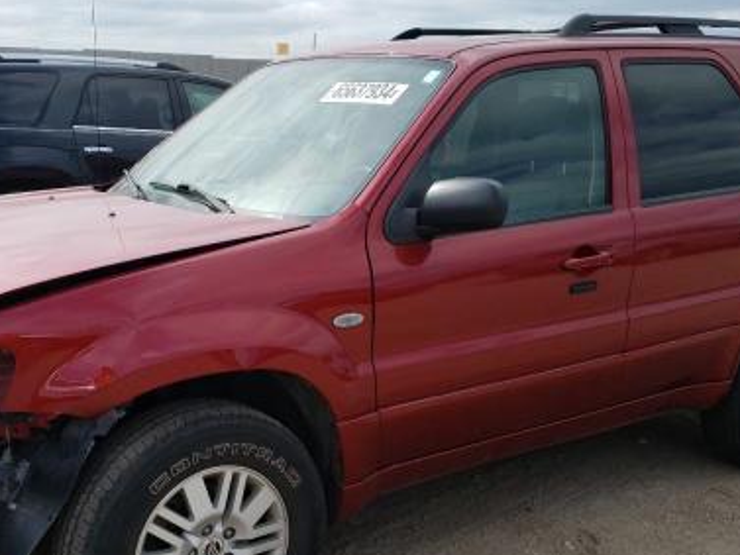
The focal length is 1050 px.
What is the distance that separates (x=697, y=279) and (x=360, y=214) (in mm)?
1704

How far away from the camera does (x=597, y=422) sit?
167 inches

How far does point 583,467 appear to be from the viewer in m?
4.98

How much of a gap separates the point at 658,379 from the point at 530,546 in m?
0.88

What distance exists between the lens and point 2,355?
2.75 m

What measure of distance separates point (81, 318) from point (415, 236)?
1.15m

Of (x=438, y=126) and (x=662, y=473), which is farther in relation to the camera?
(x=662, y=473)

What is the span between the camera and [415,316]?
3.47 m

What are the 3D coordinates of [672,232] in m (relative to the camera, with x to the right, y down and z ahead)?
(1.18, -0.17, 4.24)

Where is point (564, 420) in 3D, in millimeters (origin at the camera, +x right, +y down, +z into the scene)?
(747, 554, 4099)

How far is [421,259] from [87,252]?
1074mm

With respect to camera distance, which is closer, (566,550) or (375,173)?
(375,173)

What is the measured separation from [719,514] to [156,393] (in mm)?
2614

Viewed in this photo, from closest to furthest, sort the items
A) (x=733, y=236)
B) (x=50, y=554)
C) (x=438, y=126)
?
(x=50, y=554)
(x=438, y=126)
(x=733, y=236)

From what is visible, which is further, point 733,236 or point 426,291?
point 733,236

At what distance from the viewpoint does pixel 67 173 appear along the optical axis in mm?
8116

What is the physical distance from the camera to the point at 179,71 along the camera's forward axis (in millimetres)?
9274

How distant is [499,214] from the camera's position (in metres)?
3.40

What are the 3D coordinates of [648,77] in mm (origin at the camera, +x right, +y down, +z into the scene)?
(1113, -799, 4365)

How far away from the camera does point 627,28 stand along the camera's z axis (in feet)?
15.4

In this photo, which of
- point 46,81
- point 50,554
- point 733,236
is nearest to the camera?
point 50,554

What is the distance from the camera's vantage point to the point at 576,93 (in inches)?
162

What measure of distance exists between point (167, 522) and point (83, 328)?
0.64m
